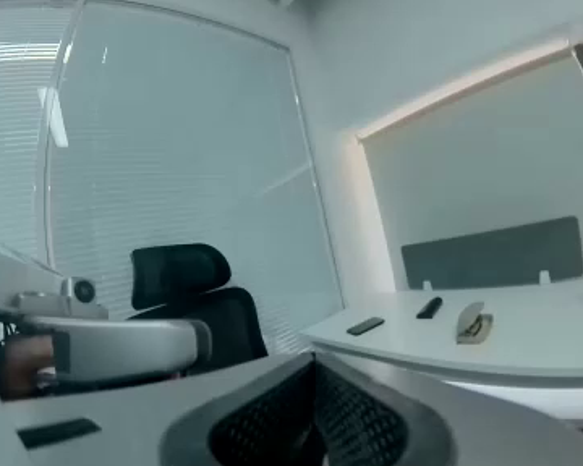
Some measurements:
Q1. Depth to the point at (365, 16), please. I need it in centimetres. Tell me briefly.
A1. Estimated at 120.4 cm.

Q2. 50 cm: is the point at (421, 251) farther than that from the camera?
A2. Yep.

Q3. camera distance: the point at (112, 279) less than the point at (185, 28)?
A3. Yep.

